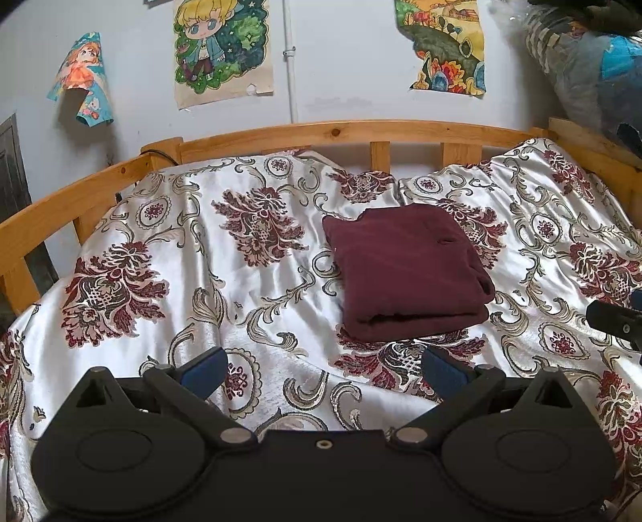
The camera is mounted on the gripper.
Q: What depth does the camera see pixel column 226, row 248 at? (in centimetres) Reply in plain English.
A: Measured from the camera, pixel column 226, row 248 is 40.6 centimetres away.
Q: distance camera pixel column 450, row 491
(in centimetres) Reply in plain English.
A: Relative to the camera, pixel column 450, row 491 sits at a depth of 4.2 centimetres.
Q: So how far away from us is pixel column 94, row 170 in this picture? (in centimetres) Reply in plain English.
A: Looking through the camera, pixel column 94, row 170 is about 67.0 centimetres away.
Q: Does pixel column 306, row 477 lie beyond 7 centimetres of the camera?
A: Nope.
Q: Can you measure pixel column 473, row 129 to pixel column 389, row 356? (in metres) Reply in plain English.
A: A straight line from pixel column 473, row 129 to pixel column 389, row 356 would be 0.653 metres long.
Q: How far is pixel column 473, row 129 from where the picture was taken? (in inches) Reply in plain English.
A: Seen from the camera, pixel column 473, row 129 lies at a depth of 25.1 inches.
